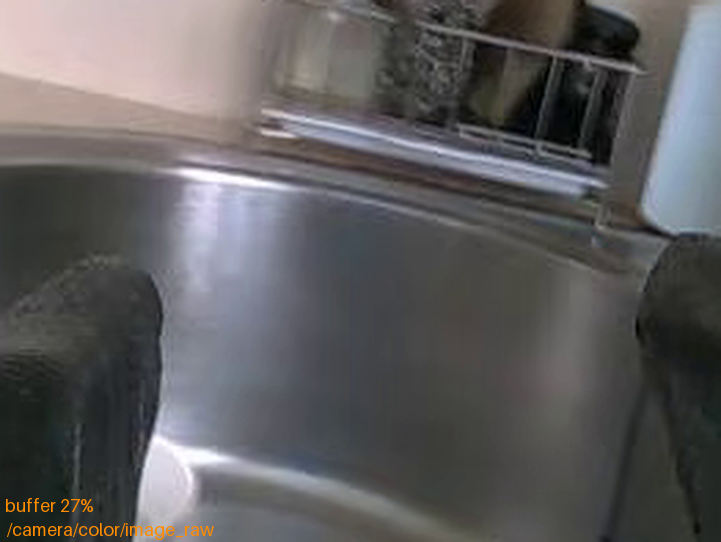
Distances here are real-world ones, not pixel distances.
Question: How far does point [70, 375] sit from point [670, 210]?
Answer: Close to 21.8in.

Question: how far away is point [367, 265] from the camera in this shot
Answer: It's 22.7in away.

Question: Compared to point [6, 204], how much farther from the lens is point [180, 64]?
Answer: Looks like 6.7in.

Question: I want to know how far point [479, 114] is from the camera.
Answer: Its depth is about 23.4in.

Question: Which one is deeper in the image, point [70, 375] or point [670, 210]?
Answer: Point [670, 210] is the farther one.

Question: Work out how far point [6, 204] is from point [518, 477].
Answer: Around 10.9in, point to point.

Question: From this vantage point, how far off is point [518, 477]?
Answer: Maybe 21.8in.

